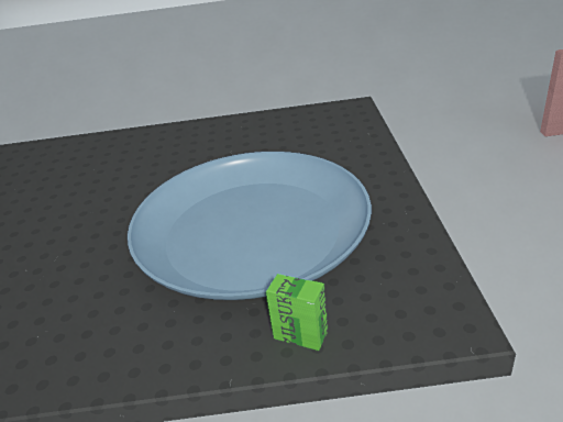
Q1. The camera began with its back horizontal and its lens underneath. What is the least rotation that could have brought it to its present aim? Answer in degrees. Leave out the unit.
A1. 55

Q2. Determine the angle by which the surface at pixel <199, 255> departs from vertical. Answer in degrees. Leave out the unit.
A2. 90

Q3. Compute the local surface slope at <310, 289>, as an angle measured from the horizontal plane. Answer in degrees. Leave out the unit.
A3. 0

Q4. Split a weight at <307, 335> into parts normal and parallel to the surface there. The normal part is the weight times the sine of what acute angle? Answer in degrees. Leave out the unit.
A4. 0

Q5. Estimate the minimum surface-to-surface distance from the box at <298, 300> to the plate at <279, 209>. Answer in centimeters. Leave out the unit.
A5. 1.1

